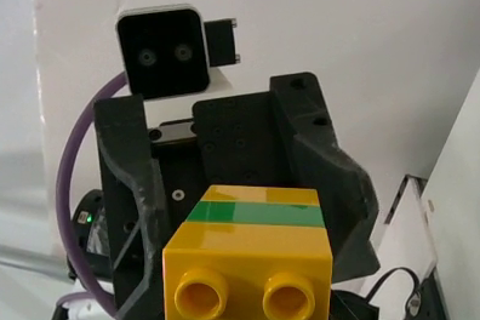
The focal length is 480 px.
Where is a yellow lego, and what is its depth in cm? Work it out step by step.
Position in the image: (247, 260)
Edges: (163, 289), (329, 296)
Apparent size = sqrt((329 - 163)^2 + (296 - 289)^2) = 166 px
Real size: about 3.2 cm
Distance from the camera = focal length * real size / apparent size = 480 * 3.2 / 166 = 9.3 cm
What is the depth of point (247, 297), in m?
0.093
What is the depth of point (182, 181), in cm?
22.1
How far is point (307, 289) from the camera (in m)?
0.088
